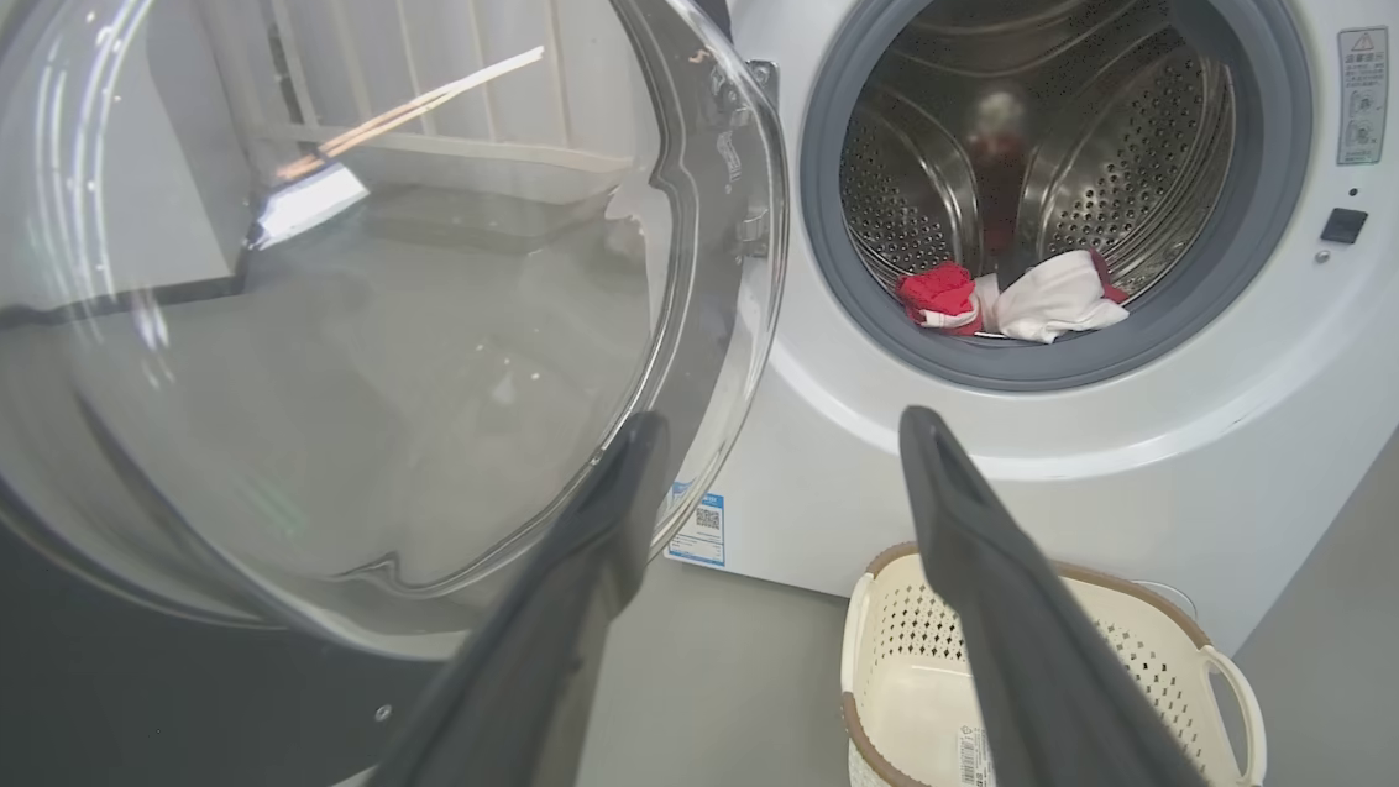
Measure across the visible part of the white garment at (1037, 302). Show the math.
True span ≈ 10.8 cm
Opposite edges: (983, 318), (1102, 285)
Span in the image = √((1102 − 983)² + (318 − 285)²) = 123 px
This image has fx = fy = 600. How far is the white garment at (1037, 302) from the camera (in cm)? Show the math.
Distance from the camera = focal length × true span / span in the image = 600 × 10.8 / 123 = 52.7 cm
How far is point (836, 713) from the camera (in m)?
0.56
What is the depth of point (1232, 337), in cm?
44.2
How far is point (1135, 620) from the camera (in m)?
0.53
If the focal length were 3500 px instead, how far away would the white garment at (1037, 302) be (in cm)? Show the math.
Distance from the camera = focal length × true span / span in the image = 3500 × 10.8 / 123 = 307.3 cm
